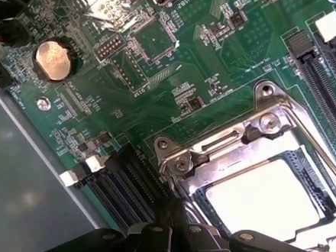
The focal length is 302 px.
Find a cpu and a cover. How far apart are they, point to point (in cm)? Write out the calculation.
Cpu: pixel (266, 196), depth ~ 14.1 cm
Cover: pixel (235, 143), depth ~ 13.7 cm
Gap in the image plane ~ 3.0 cm
Depth gap = 14.1 - 13.7 = 0.4 cm
Straight-line distance = sqrt(gap in the image plane**2 + depth gap**2) = sqrt(3.0**2 + 0.4**2) = 3.0 cm
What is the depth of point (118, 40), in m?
0.14
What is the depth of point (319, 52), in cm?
11.9
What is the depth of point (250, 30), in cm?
12.3
